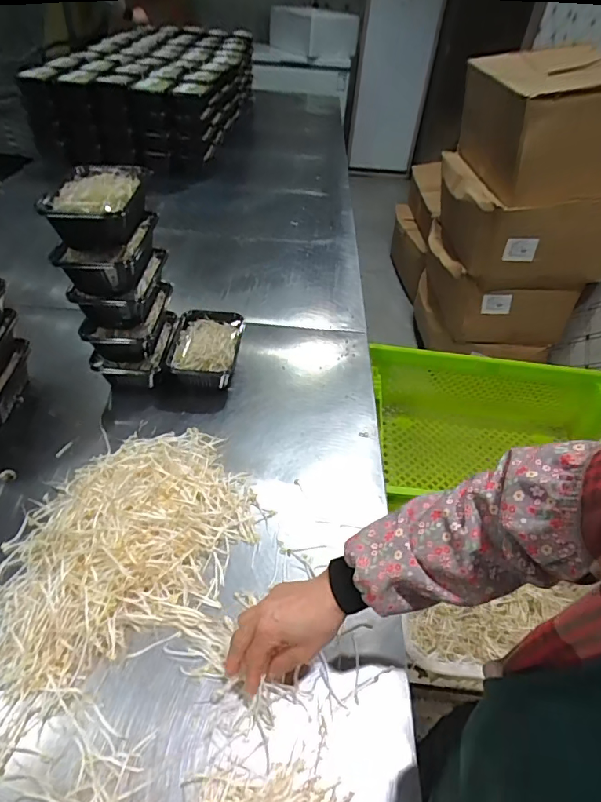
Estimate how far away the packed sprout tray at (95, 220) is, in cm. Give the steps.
Edges: (36, 209), (145, 209)
Physical size ~ 15.9 cm
Size in the image = 145 - 36 = 109 px
Focal length ~ 460 px
Depth = focal length * physical size / size in the image = 460 * 15.9 / 109 = 67.1 cm
